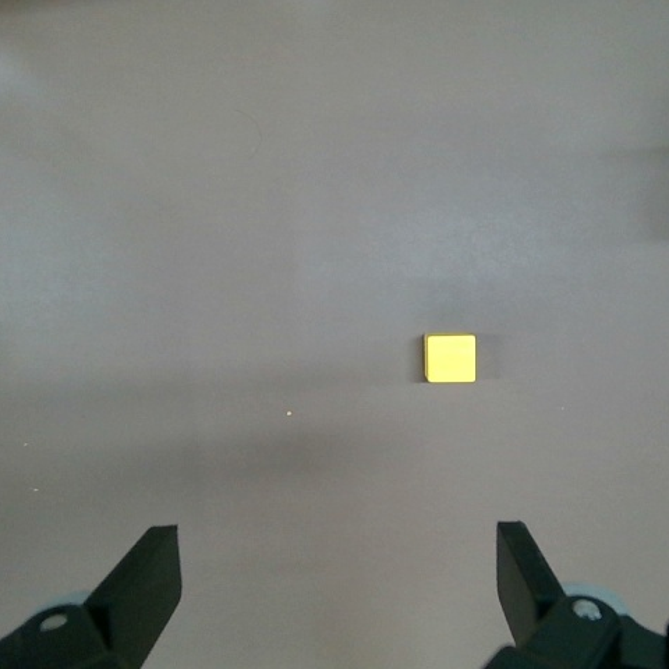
**Question:** I need the width of the yellow block.
1: 3.9 inches
2: 2.2 inches
3: 1.2 inches
4: 7.1 inches
**Answer:** 2

**Question:** What's the camera's distance to the yellow block?
1: 10.3 inches
2: 22.1 inches
**Answer:** 2

